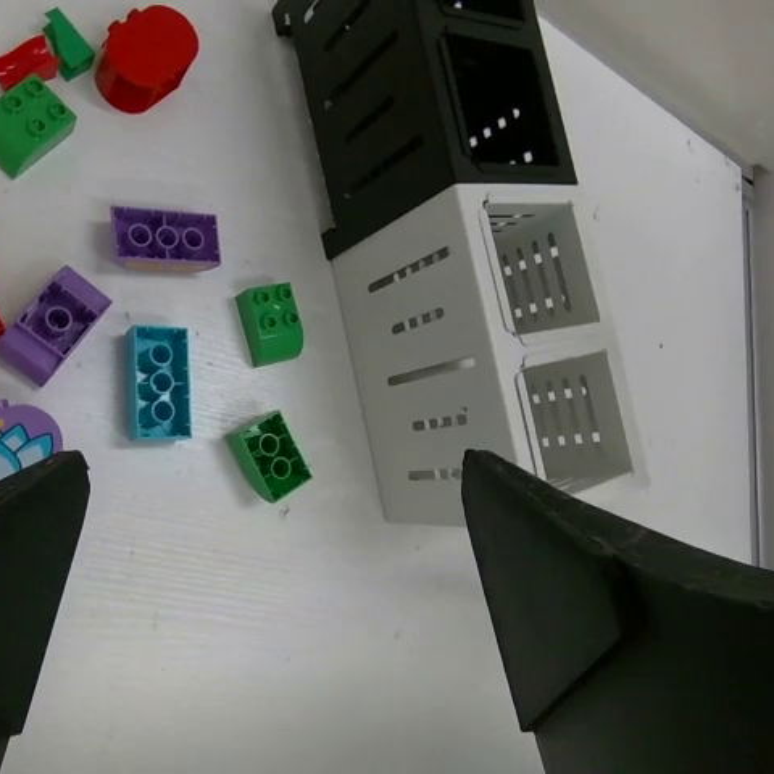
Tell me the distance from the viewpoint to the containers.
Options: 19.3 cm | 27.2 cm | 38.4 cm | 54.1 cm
38.4 cm
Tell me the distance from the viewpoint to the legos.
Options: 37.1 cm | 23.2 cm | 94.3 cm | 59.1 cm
37.1 cm
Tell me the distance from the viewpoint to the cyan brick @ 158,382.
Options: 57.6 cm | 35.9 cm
35.9 cm
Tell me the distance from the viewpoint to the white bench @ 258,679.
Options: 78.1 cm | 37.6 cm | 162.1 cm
37.6 cm
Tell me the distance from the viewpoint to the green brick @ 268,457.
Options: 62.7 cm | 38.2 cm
38.2 cm
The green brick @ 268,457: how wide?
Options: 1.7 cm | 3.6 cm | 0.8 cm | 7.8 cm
3.6 cm
